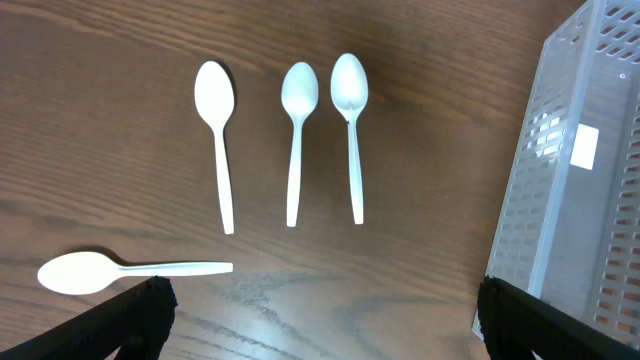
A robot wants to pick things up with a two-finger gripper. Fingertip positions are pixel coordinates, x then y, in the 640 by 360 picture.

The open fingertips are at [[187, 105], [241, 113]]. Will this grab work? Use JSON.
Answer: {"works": true}

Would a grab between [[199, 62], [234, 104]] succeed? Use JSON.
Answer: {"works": false, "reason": "finger_hits_object"}

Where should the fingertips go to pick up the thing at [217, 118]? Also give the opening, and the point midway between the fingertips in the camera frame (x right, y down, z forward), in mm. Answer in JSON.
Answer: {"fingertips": [[186, 103], [245, 102]], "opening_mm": 59, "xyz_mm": [-107, -78, 327]}

